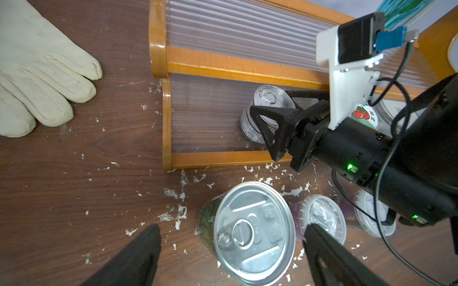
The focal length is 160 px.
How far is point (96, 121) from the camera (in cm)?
23.7
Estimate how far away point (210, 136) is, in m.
0.281
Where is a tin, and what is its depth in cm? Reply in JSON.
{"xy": [245, 223], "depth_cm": 13.6}
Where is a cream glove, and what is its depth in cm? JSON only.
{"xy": [45, 66], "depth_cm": 22.9}
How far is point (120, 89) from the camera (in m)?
0.265
